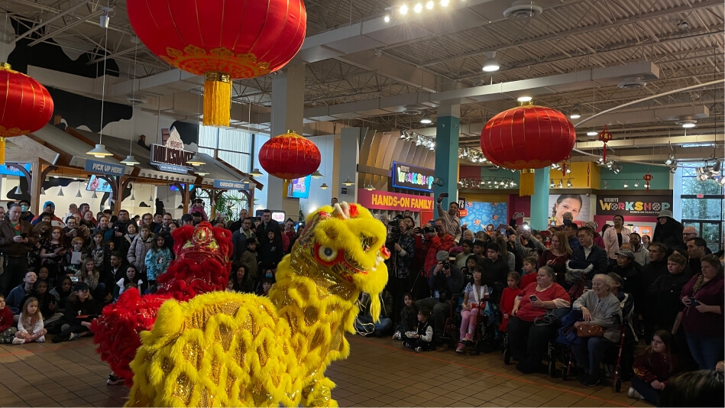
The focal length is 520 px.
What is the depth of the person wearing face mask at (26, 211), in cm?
779.9
